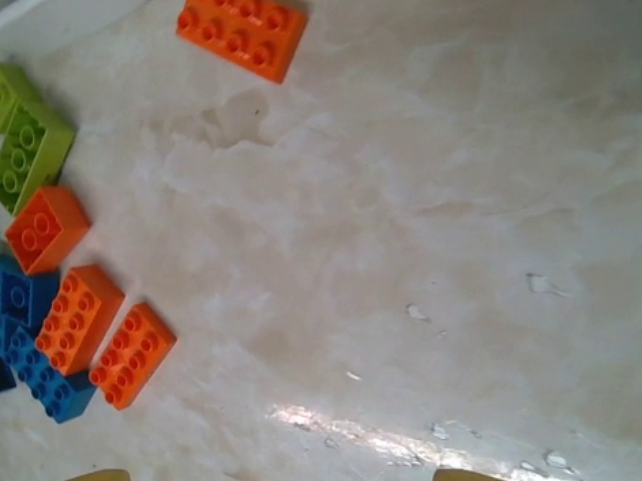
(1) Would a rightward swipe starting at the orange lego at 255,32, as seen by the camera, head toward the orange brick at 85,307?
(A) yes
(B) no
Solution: B
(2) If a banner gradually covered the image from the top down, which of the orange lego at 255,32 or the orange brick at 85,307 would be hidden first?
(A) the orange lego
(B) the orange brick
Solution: A
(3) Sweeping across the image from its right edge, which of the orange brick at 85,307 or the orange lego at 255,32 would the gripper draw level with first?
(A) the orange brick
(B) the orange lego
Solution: B
